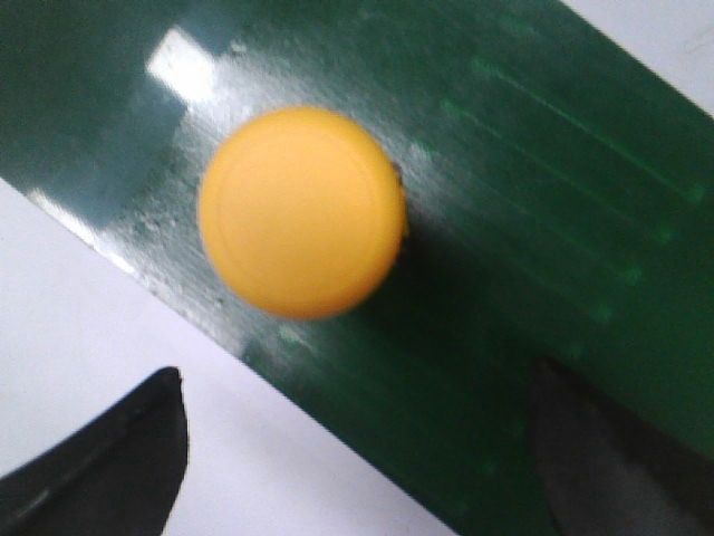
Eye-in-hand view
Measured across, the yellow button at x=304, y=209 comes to three centimetres.
